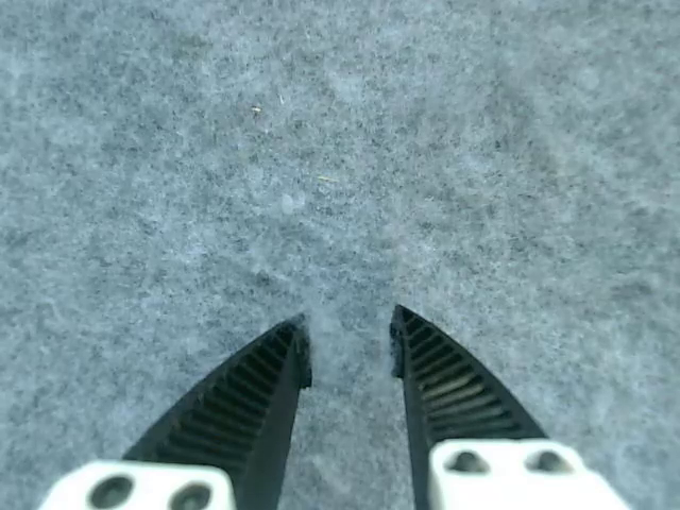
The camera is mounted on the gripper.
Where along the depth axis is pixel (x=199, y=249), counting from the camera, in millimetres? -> 133 mm.
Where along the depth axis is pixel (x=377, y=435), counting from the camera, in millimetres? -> 129 mm.
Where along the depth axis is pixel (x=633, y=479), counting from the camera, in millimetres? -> 125 mm.
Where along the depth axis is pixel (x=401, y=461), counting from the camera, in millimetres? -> 128 mm.
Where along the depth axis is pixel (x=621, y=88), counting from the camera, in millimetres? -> 130 mm.
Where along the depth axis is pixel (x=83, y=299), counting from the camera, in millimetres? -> 134 mm.
